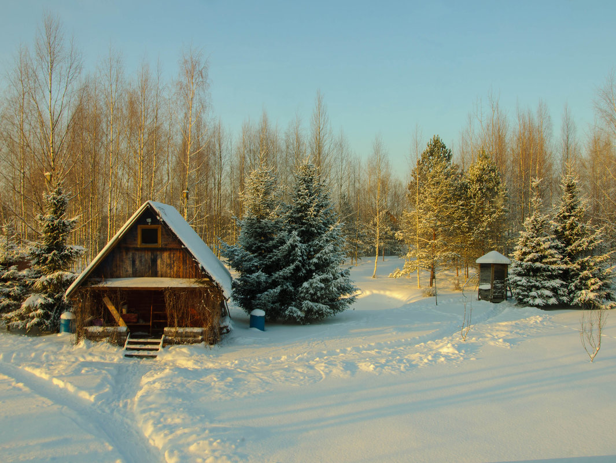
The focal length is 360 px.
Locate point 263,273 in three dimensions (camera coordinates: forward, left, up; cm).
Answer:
(1692, 211, -197)

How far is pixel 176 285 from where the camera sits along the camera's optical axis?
12109 mm

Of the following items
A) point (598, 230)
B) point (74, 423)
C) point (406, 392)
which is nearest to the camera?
point (74, 423)

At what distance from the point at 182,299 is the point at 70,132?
19.7m

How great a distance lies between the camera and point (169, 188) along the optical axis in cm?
3553

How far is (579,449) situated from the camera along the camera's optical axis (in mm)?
5762

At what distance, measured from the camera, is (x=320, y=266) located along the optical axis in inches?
672

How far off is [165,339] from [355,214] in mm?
39306

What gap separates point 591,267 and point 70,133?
32.4 metres

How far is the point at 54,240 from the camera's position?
1435 centimetres

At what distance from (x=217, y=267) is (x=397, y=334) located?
25.2 ft

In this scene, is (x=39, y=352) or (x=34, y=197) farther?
(x=34, y=197)

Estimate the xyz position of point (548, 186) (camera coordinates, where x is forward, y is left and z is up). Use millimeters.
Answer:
(40656, -27410, 5139)

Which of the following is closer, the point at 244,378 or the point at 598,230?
the point at 244,378

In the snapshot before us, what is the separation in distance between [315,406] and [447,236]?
2249cm

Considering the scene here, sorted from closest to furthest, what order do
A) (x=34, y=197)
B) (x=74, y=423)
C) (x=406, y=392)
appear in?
(x=74, y=423), (x=406, y=392), (x=34, y=197)

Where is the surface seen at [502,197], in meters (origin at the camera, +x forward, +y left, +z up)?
(28.34, -15.43, 2.66)

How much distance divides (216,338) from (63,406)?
5.20 metres

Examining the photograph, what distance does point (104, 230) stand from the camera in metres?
41.9

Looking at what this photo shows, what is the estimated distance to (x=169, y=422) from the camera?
265 inches

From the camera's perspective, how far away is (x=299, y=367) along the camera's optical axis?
1012cm

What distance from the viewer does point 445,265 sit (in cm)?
2720

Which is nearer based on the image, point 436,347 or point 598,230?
point 436,347
